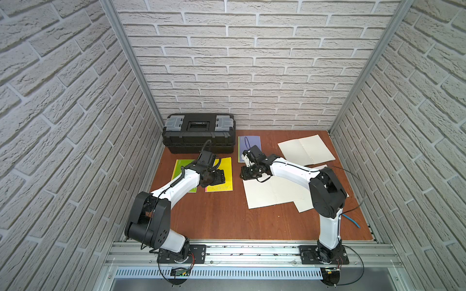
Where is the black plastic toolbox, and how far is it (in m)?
(185, 133), 0.971 m
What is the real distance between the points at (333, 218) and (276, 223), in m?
0.364
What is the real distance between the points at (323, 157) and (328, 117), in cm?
29.6
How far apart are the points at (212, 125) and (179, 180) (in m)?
0.511
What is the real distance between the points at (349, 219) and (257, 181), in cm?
49.4
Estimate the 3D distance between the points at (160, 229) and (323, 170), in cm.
48.5
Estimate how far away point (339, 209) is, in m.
0.554
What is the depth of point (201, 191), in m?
0.942
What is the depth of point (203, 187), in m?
0.813
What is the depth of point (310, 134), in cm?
123.2
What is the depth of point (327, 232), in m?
0.607
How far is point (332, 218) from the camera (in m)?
0.532
